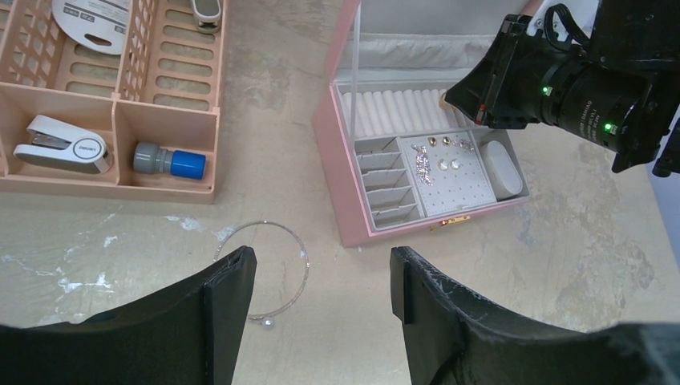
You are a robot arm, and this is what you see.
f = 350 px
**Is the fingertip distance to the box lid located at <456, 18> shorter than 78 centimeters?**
yes

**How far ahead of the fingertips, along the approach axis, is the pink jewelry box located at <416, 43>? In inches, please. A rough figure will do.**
12 inches

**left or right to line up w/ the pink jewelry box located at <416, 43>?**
right

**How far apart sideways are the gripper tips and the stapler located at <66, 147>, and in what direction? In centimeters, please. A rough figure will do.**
23 centimeters left

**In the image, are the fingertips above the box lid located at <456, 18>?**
no

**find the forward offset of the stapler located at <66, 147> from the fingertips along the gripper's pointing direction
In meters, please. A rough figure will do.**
0.15 meters

